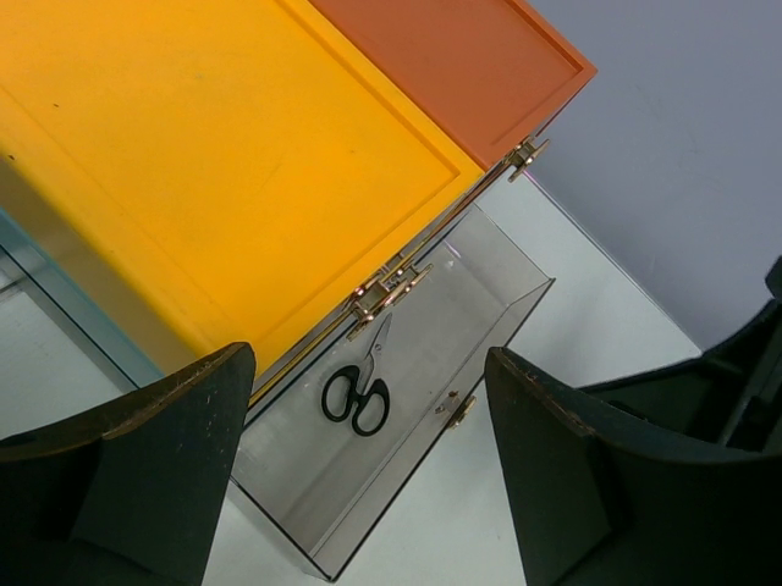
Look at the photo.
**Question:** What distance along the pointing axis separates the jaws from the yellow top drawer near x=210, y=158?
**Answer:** 82 mm.

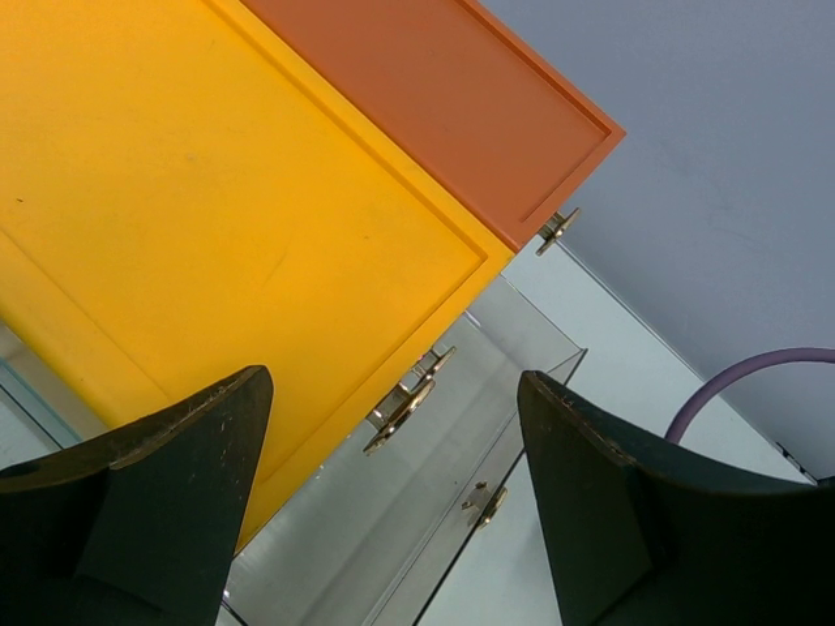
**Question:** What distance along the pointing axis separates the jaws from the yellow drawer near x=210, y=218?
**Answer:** 62 mm.

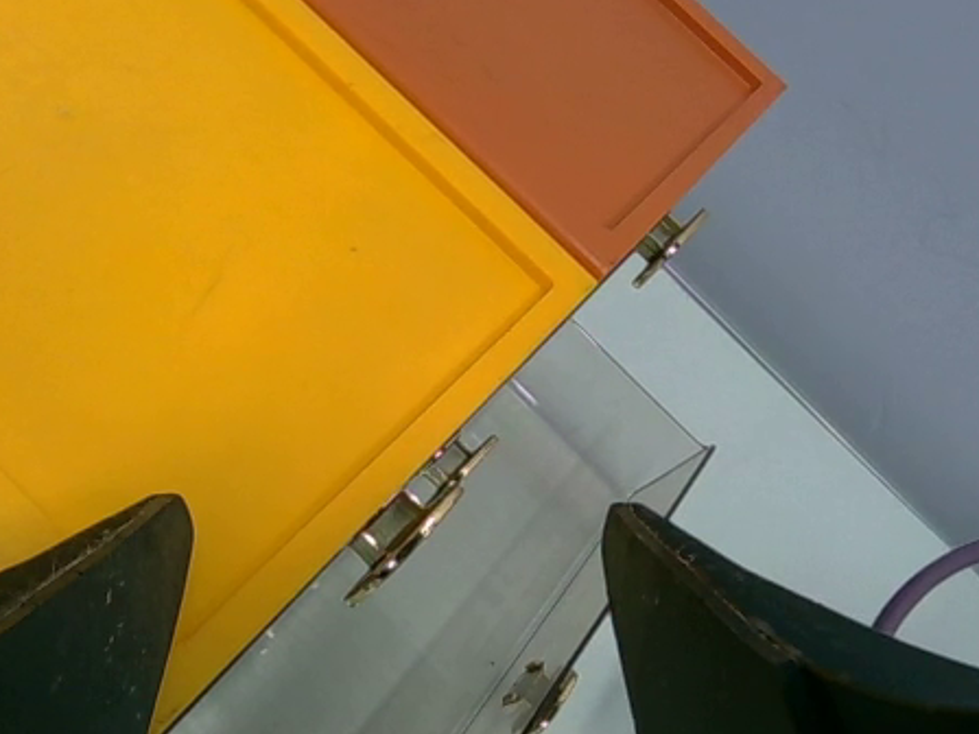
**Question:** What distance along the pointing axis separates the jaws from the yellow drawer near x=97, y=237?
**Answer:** 64 mm.

